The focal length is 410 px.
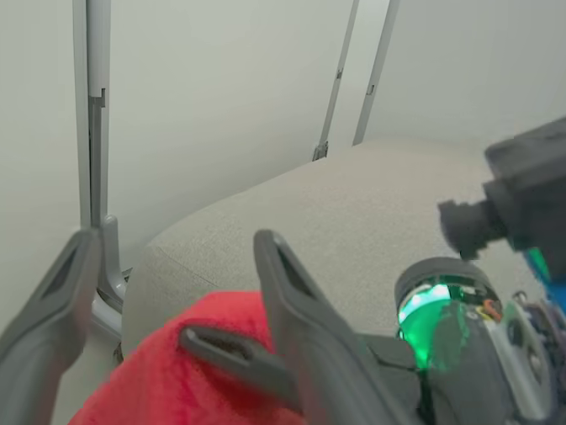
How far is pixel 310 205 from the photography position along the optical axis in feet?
2.248

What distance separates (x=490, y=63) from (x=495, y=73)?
0.033m

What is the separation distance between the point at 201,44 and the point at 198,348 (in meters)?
0.843

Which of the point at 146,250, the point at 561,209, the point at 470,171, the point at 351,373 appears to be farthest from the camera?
the point at 470,171

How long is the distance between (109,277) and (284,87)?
76.0 cm

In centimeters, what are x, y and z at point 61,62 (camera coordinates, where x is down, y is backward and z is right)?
(-23.7, -58.4, -34.1)

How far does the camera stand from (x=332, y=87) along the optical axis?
1560 mm

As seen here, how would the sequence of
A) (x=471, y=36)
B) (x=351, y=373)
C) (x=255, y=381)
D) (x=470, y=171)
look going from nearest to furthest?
(x=351, y=373) → (x=255, y=381) → (x=470, y=171) → (x=471, y=36)

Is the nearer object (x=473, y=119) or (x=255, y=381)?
(x=255, y=381)

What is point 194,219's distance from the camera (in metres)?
0.635

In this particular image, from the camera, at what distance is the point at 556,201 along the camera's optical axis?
0.100 meters

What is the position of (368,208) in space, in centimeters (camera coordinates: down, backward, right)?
(-0.7, -70.8, 13.3)

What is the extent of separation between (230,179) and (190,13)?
1.590ft

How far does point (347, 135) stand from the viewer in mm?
1677

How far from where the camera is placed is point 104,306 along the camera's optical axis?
2.538ft

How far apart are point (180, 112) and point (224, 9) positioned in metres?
0.244

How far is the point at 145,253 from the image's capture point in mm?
577

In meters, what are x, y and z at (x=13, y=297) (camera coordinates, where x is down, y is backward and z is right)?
(0.149, -0.630, -0.463)

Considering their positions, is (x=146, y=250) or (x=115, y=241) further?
(x=115, y=241)

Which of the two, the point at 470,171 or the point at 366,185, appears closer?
the point at 366,185

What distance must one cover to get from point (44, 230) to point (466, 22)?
1.318m

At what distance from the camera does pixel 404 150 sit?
42.50 inches

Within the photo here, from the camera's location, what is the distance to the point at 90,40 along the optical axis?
62.0 cm
